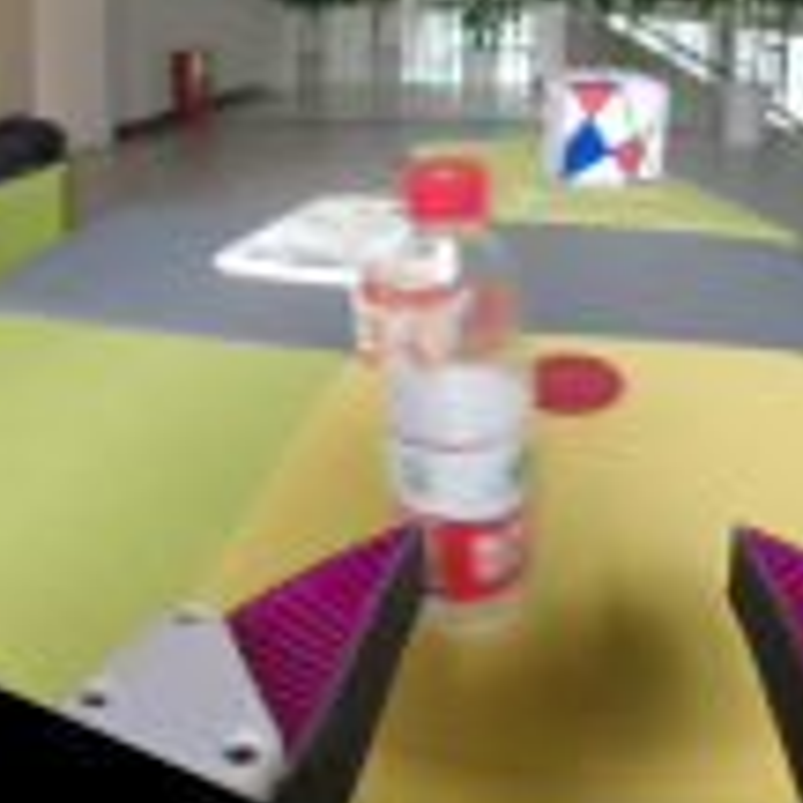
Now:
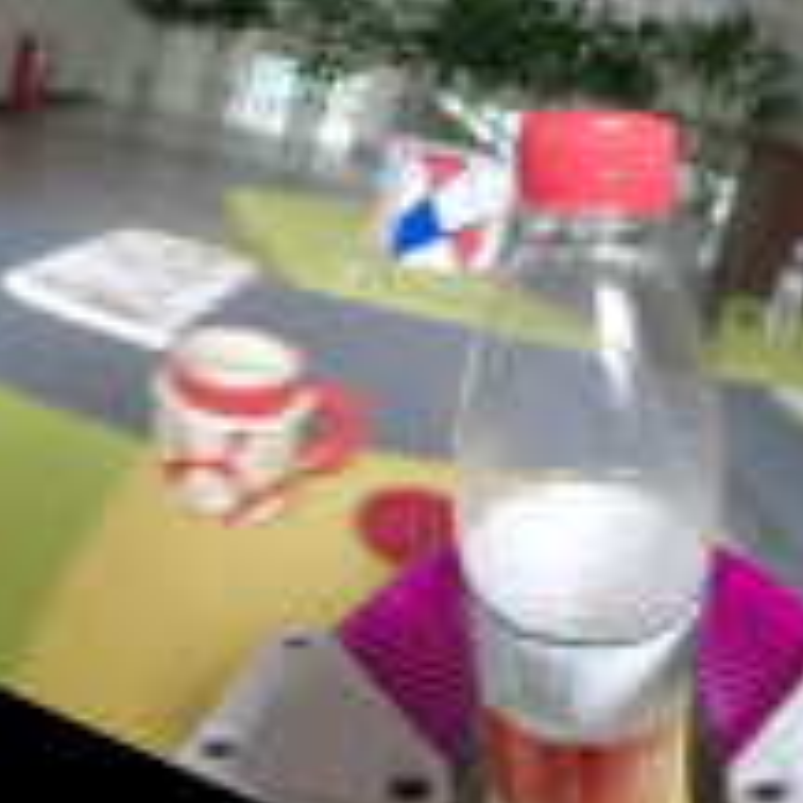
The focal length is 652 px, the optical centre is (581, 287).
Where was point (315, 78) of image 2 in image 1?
[481, 25]
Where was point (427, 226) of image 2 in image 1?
[592, 147]
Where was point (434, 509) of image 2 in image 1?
[579, 367]
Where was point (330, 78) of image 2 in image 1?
[496, 22]
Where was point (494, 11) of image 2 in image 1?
out of view
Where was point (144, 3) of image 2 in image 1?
out of view
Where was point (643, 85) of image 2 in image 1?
out of view
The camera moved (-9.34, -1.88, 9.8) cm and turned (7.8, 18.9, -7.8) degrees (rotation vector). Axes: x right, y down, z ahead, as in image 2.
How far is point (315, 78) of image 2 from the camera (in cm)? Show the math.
Match in image 1: (481, 25)
Lens distortion: too large to triangulate
Depth by eye ≈ 544.1 cm
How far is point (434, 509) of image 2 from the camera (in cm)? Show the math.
Match in image 1: (579, 367)
Lens distortion: too large to triangulate
Depth by eye ≈ 40.0 cm
